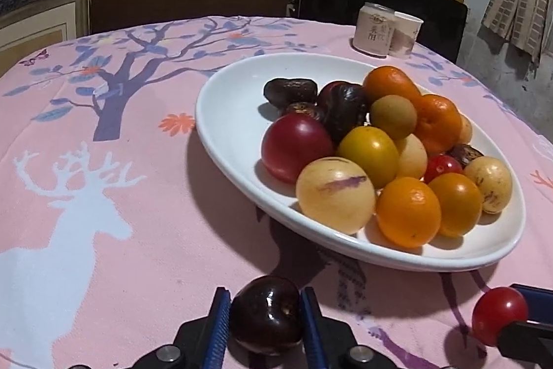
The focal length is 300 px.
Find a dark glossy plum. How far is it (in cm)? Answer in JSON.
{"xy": [266, 322], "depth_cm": 10.9}
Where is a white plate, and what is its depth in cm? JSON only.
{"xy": [229, 130], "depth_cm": 19.7}
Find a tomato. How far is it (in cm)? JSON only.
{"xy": [500, 316], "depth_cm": 9.9}
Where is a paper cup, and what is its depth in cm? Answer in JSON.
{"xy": [405, 34], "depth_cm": 41.7}
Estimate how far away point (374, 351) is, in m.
0.08
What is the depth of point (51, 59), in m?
0.34
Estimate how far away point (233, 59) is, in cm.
33.8
